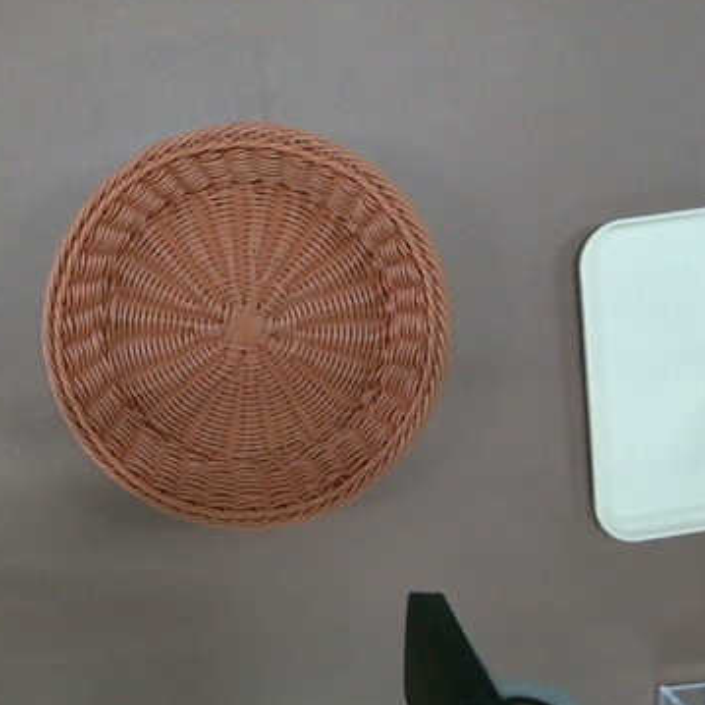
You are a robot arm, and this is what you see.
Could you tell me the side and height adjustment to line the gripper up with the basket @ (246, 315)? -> Right: 0.6 inches and up: 0.6 inches.
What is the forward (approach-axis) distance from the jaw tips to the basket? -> 17.2 inches.
